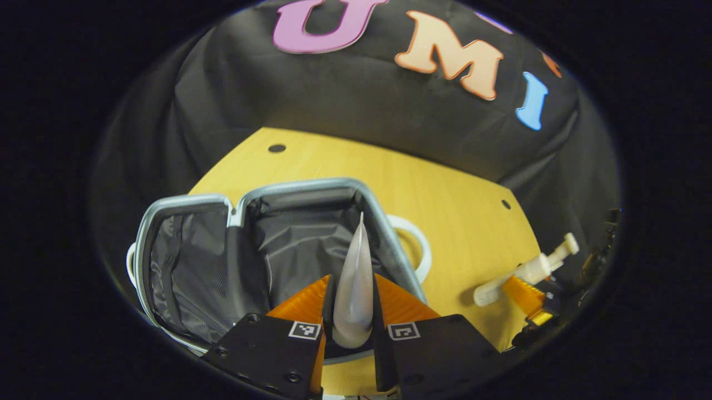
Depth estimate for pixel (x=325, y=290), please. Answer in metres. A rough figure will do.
0.11

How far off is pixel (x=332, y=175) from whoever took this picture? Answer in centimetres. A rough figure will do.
44

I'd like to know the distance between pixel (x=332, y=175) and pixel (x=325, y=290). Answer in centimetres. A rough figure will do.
36

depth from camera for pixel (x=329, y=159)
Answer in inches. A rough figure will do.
19

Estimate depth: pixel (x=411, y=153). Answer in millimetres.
572

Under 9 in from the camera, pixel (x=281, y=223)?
No

